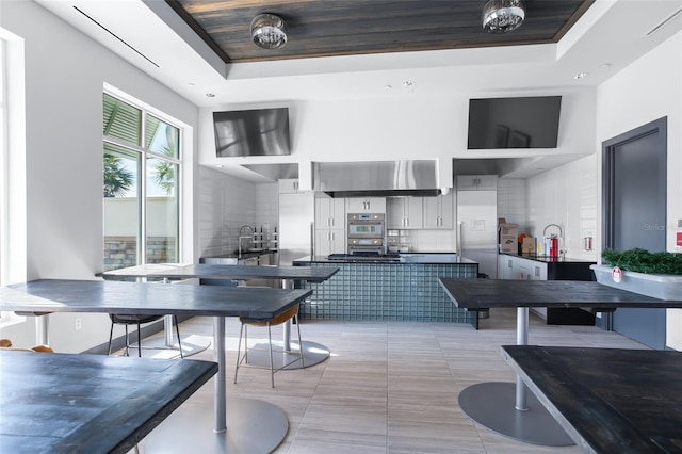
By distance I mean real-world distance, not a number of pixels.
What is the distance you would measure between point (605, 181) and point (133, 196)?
18.2ft

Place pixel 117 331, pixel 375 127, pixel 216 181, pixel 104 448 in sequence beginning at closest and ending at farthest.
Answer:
pixel 104 448 → pixel 117 331 → pixel 375 127 → pixel 216 181

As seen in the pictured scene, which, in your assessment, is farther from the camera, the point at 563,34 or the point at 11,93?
the point at 563,34

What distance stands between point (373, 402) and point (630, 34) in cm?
377

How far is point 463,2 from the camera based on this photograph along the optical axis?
3018mm

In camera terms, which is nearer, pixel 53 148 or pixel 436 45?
pixel 53 148

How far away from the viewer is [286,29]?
335cm

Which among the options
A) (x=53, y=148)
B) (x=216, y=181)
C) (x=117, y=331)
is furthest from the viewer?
(x=216, y=181)

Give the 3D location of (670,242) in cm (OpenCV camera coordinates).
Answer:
(302, 14, 325)

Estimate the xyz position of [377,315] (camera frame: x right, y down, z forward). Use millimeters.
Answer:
(494, 1196, 4781)

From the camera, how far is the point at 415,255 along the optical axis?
6.48 m

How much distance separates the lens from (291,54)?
3912mm

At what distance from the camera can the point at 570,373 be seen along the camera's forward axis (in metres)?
1.06

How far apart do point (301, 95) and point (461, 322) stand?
3.61 meters

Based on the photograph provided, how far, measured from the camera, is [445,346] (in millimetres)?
3754

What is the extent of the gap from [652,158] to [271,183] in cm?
590

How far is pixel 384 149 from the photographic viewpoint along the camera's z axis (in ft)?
15.4

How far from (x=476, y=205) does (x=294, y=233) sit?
11.1 ft

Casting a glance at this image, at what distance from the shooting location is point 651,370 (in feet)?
3.55

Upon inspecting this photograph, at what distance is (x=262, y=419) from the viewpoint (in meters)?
2.29

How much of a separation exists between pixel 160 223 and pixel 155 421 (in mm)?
4224

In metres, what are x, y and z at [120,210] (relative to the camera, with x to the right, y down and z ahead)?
(-2.40, -0.18, 3.88)
